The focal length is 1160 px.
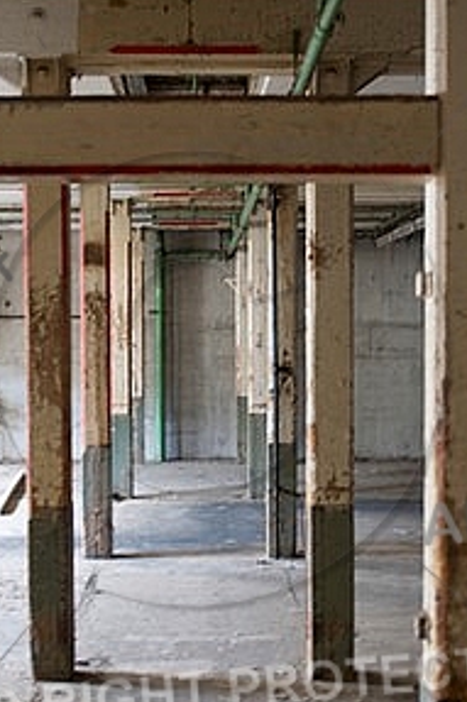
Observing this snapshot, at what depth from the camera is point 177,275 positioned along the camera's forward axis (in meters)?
14.9

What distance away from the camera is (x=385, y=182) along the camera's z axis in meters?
2.45

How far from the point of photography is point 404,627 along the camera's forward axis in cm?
595

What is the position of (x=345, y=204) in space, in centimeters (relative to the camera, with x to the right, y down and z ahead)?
(50, -64, 516)

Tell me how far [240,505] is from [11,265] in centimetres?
582

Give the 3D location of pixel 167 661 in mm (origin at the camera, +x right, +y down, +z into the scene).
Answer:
(-306, 1440, 5334)

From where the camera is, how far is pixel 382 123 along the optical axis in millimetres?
2287

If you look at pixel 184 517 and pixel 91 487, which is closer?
pixel 91 487

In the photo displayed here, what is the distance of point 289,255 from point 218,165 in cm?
494

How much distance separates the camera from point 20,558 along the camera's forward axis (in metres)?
7.86

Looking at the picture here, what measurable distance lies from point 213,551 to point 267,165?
6182 mm

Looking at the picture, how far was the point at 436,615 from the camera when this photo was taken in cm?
233

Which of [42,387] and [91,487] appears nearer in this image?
[42,387]

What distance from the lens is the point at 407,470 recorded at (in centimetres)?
1337

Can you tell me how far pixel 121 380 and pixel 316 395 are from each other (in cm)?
644

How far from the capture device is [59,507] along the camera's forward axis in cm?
516

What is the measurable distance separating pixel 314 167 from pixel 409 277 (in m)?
12.8

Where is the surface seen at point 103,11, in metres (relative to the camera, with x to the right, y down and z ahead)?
(-0.55, -1.45, 5.01)

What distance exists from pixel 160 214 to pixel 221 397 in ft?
11.1

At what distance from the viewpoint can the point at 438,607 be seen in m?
2.32

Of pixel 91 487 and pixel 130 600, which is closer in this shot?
pixel 130 600

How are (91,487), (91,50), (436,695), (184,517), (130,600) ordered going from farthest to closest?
(184,517) → (91,487) → (130,600) → (91,50) → (436,695)

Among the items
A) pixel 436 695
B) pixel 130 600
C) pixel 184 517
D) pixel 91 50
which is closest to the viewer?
pixel 436 695
